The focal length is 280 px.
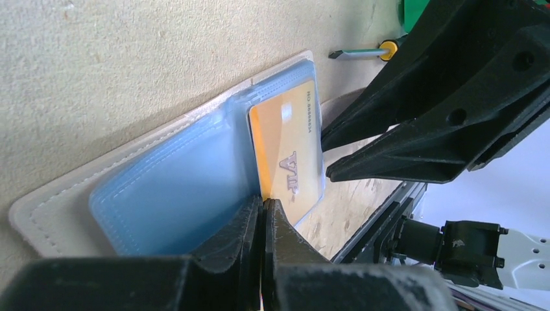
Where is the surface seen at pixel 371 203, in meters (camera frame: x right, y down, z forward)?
(0.121, 0.060, 0.364)

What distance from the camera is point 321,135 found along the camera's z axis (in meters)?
0.192

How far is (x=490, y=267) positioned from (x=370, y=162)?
31.6cm

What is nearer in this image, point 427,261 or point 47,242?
point 47,242

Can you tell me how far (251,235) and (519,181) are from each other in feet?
2.354

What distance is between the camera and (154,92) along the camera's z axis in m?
0.101

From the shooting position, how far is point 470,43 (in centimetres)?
14.7

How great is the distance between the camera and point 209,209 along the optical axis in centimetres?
12.7

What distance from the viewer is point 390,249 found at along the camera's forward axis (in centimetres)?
42.5

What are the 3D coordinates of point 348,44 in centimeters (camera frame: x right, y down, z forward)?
(5.5, -9.0, 21.9)

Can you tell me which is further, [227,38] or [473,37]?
[473,37]

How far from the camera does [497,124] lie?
0.139 m

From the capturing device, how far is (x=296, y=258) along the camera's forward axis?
7.2 centimetres

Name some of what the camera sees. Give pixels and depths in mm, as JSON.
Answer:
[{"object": "orange card", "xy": [288, 153], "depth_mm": 159}]

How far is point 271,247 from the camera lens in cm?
8.1

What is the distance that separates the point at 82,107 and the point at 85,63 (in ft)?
0.043

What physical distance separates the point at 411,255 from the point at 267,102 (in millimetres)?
403
